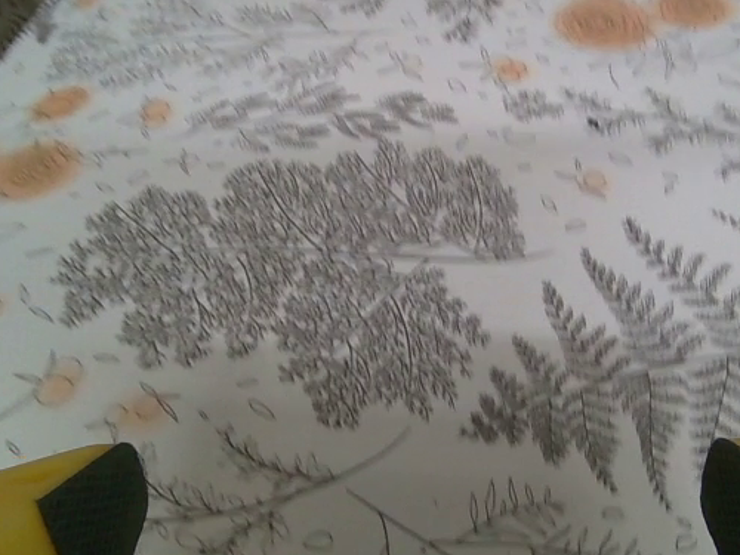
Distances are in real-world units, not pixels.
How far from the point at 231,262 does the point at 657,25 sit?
0.202m

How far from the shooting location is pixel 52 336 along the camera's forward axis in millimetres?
188

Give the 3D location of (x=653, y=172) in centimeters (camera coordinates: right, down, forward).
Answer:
(9.9, -3.7, 19.3)

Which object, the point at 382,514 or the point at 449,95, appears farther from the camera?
the point at 449,95

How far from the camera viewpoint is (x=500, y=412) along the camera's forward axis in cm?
15.5

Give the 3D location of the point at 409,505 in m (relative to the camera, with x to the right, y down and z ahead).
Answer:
(0.010, 0.057, 0.146)

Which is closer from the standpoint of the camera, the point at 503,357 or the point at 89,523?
the point at 89,523

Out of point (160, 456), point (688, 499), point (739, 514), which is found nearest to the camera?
point (739, 514)

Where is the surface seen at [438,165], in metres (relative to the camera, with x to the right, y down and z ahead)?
(0.025, -0.041, 0.207)

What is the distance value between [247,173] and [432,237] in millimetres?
76

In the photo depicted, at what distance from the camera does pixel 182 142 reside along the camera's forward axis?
0.230 meters

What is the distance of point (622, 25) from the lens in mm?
237

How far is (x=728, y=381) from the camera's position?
0.151 m

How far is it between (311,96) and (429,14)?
7.3cm

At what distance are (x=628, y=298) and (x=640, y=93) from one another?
9.4cm

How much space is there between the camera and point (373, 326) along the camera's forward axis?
17.4 centimetres

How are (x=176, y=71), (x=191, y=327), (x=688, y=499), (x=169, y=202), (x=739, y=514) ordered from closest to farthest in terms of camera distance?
(x=739, y=514), (x=688, y=499), (x=191, y=327), (x=169, y=202), (x=176, y=71)

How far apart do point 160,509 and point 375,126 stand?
14.7cm

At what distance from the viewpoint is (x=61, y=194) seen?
8.77 inches

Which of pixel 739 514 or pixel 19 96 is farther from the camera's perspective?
pixel 19 96

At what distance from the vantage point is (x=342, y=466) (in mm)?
153

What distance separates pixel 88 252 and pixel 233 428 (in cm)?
8.9

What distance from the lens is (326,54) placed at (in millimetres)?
250
